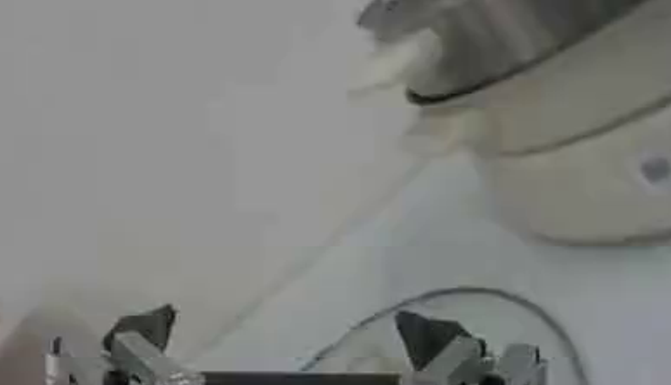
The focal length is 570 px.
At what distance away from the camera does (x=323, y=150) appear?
2.351 feet

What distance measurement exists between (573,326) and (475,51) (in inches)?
7.32

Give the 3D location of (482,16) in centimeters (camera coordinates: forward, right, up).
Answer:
(32.5, 8.0, 9.7)

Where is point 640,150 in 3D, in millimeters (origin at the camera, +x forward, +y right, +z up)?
(354, 174, 25)

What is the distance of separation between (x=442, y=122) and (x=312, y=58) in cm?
32.2

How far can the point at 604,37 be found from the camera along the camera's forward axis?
316mm

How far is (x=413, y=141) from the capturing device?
0.43 metres

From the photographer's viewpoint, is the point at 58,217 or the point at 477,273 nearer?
the point at 477,273

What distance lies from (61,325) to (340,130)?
43.5cm

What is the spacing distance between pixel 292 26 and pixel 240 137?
0.15m

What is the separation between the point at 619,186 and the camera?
0.37 metres

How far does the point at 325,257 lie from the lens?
728mm

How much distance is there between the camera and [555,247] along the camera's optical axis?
459mm

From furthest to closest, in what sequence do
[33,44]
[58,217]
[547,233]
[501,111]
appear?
[58,217]
[33,44]
[547,233]
[501,111]

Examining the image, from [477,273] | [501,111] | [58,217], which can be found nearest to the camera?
[501,111]

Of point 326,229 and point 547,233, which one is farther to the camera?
point 326,229

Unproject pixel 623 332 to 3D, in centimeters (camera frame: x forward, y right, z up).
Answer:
(36.0, 16.6, -8.1)

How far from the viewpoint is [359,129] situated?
719mm

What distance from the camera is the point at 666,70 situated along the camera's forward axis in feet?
1.07

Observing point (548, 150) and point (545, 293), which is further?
point (545, 293)

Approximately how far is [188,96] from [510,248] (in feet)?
1.30

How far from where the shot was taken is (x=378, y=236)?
26.50 inches

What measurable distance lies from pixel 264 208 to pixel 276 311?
127mm
